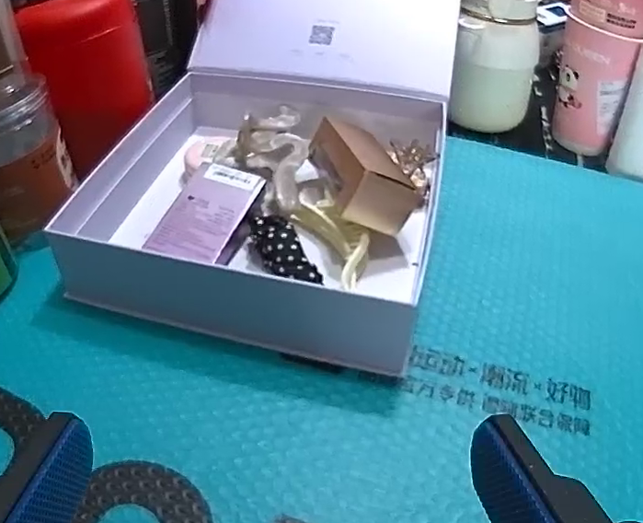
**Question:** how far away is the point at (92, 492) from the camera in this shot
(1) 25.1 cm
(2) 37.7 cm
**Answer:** 1

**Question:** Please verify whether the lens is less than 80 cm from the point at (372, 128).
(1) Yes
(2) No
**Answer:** 1

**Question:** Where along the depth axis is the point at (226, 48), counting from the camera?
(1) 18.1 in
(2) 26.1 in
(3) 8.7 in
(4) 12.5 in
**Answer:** 1

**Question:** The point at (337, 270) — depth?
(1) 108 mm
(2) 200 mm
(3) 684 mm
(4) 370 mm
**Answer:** 4

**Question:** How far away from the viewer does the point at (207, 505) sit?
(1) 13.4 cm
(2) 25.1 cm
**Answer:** 2

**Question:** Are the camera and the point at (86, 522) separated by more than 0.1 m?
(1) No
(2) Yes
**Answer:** 2

